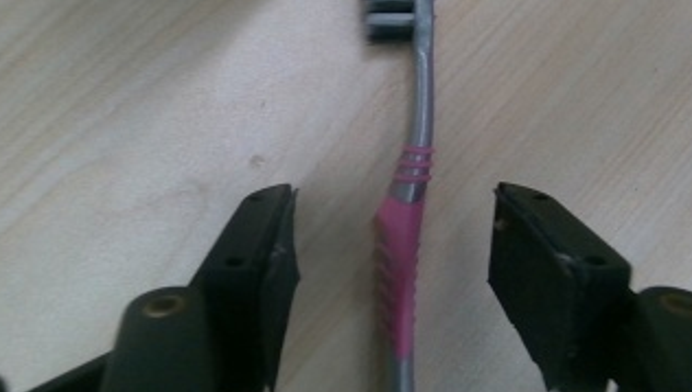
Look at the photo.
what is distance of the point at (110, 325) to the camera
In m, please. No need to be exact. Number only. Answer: 0.12
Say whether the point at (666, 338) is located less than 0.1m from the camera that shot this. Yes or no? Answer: yes
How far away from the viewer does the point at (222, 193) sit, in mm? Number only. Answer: 119
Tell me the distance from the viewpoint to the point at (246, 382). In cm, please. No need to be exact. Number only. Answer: 7
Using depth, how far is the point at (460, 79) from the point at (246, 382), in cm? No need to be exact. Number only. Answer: 9
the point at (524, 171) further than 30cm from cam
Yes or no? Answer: no
